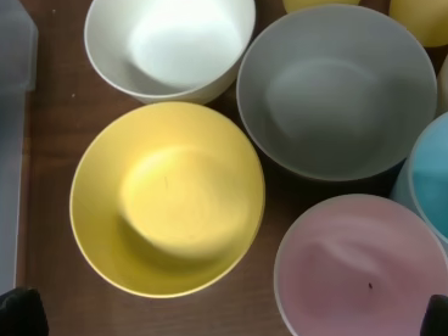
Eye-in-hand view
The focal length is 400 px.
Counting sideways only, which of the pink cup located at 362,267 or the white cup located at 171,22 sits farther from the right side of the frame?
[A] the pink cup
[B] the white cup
B
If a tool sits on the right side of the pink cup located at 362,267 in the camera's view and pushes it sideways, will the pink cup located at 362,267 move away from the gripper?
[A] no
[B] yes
A
